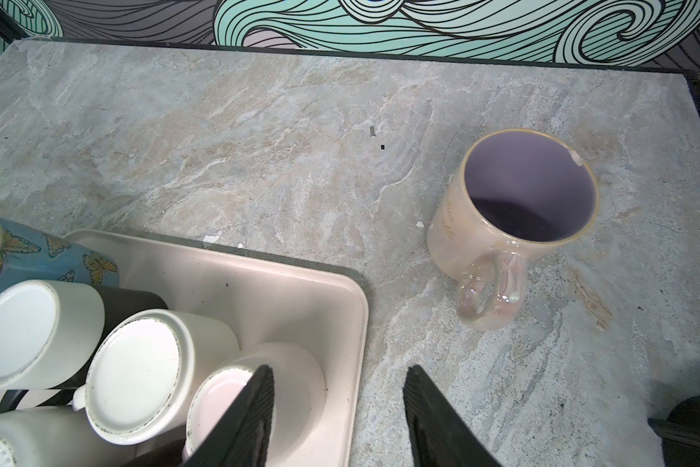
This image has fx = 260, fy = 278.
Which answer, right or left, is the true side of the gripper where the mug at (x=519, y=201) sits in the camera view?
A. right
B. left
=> A
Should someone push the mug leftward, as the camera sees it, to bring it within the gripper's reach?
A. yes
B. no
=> A
